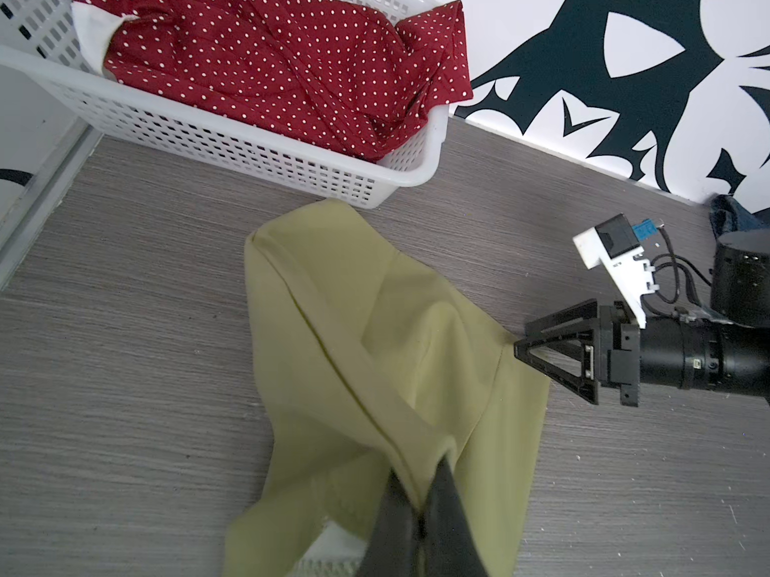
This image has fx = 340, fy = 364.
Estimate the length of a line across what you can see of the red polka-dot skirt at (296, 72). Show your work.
Real size ≈ 33.3 cm
Opposite edges: (105, 60), (469, 84)
Size in the image = √((469 − 105)² + (84 − 60)²) = 365 px
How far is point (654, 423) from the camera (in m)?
0.39
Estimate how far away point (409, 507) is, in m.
0.07
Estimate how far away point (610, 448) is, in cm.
36.2
